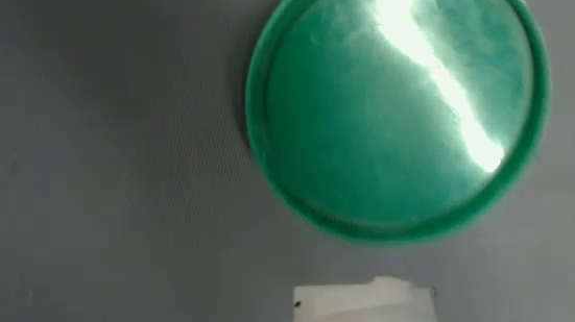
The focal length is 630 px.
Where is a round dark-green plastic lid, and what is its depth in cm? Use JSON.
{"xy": [398, 87], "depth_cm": 18.8}
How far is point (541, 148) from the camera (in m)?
0.200
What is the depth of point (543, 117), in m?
0.191
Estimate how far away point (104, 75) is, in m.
0.183
